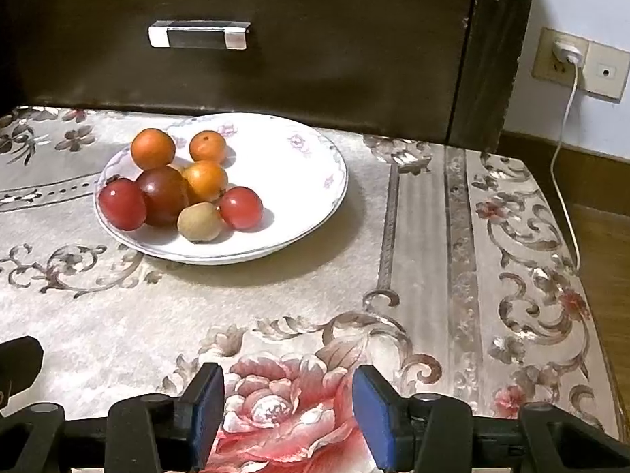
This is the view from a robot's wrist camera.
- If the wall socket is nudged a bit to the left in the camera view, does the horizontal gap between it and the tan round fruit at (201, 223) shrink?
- Yes
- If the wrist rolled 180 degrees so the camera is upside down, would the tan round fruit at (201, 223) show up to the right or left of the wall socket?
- Right
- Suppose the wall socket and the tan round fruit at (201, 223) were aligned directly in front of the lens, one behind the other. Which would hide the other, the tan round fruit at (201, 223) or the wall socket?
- The tan round fruit
